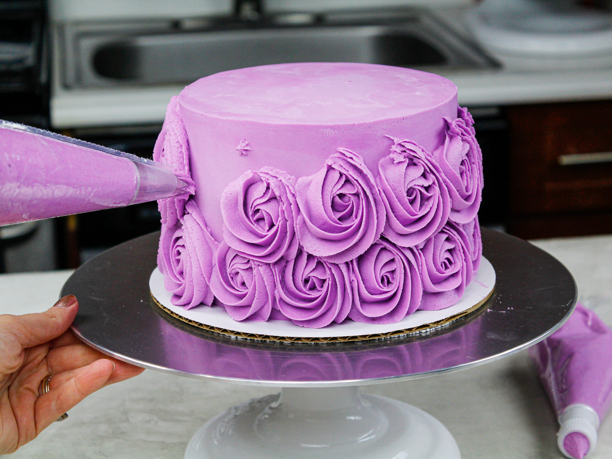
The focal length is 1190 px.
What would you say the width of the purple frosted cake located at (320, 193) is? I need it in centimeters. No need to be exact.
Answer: 19 centimeters
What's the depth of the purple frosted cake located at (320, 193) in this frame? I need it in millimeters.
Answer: 694 millimeters
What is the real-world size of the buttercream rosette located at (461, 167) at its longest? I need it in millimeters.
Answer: 71 millimeters
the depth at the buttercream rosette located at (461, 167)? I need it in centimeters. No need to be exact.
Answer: 74 centimeters
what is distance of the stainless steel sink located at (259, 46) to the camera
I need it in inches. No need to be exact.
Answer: 68 inches
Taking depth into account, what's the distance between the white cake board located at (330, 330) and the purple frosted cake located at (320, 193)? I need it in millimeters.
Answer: 83 millimeters
